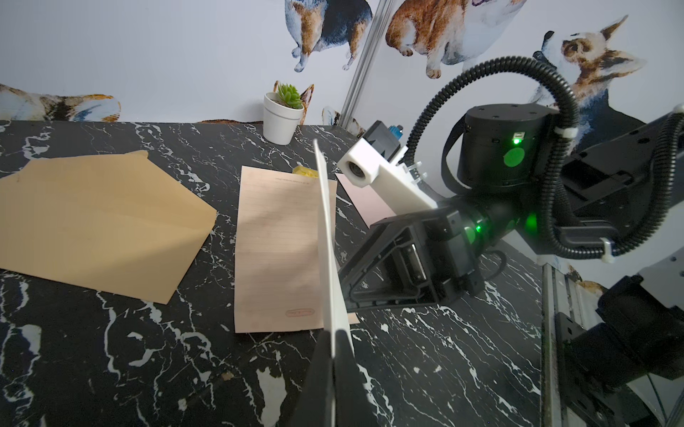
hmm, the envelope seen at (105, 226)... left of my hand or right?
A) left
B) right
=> A) left
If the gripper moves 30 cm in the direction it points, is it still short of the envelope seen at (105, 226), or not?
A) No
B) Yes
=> A) No
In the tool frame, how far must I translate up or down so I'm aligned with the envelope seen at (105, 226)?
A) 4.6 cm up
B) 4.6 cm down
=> B) 4.6 cm down
